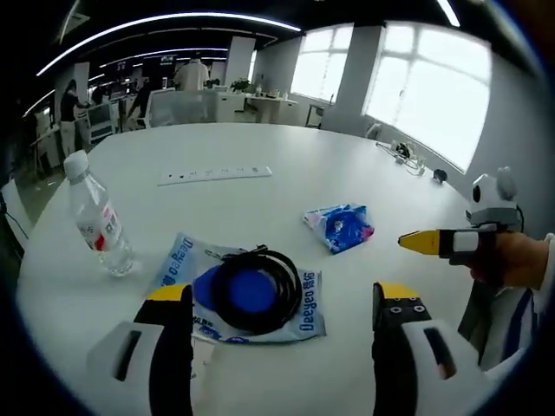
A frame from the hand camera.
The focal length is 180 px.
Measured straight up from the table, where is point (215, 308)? 0.015 meters
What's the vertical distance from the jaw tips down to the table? 0.112 meters
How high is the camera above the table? 0.225 meters
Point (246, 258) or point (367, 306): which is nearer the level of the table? Point (367, 306)
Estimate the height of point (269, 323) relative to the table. 0.016 meters
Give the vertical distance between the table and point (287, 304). 0.018 meters
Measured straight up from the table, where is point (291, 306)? 0.018 meters
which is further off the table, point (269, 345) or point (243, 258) Point (243, 258)
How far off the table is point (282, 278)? 0.018 meters
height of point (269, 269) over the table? 0.015 meters
